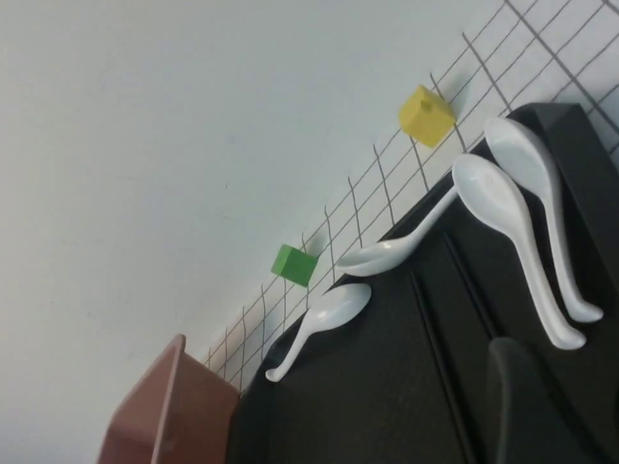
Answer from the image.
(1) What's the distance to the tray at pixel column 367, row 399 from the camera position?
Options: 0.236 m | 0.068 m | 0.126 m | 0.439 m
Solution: 0.439 m
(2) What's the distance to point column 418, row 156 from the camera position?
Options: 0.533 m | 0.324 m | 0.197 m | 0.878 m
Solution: 0.533 m
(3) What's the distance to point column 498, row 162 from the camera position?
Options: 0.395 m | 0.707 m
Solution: 0.395 m
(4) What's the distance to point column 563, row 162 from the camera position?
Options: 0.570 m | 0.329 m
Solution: 0.329 m
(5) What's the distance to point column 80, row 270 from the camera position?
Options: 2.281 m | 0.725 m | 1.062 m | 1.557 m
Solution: 0.725 m
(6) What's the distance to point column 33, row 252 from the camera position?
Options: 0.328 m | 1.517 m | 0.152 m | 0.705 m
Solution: 0.705 m
